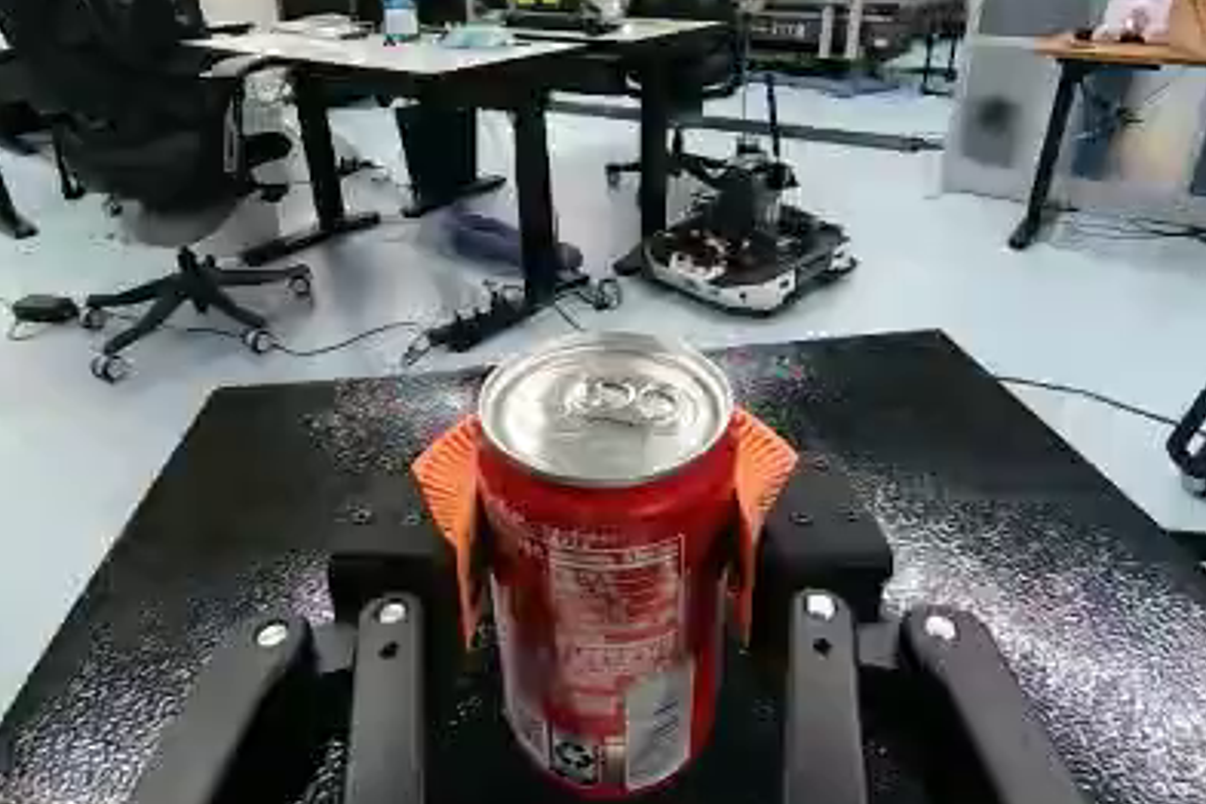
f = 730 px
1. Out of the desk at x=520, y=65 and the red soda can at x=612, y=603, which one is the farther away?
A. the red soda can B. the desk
B
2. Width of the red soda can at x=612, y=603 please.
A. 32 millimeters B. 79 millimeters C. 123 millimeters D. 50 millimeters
D
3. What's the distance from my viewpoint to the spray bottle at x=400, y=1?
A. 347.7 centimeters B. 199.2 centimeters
B
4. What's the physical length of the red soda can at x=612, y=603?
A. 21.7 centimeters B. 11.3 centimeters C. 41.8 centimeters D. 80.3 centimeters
B
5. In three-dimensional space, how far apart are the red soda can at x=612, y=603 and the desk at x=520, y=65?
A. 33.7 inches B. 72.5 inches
B
